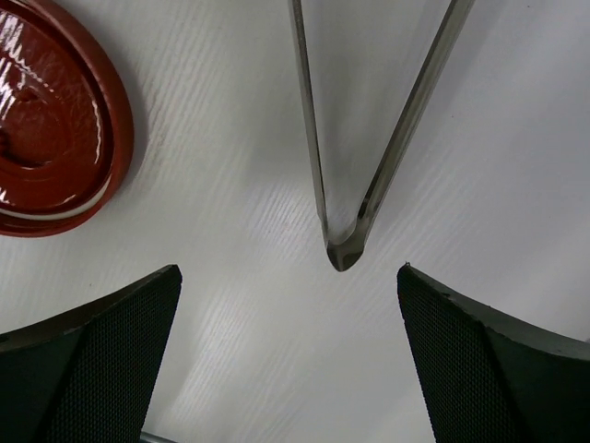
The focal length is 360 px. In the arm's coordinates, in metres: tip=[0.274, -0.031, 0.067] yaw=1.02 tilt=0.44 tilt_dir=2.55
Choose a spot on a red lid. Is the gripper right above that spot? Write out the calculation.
Red lid: at (66, 122)
Spot straight below the gripper: (285, 218)
Error right in the image ~ -0.103 m
Error up in the image ~ 0.053 m
Image right, in the arm's axes = (cos(yaw), sin(yaw)) = (cos(1.02), sin(1.02)) = (0.523, 0.852)
Image up, in the arm's axes = (-sin(yaw), cos(yaw)) = (-0.852, 0.523)
Move = error right * image right + error up * image up = -0.103 * (0.523, 0.852) + 0.053 * (-0.852, 0.523) = (-0.099, -0.060) m
New position = tip + move = (0.274, -0.031) + (-0.099, -0.060) = (0.175, -0.091) m
Distance to move = sqrt((-0.099)**2 + (-0.060)**2) = 0.116 m
Lined up (within 0.02 m)? 0.116 >= 0.02, so no
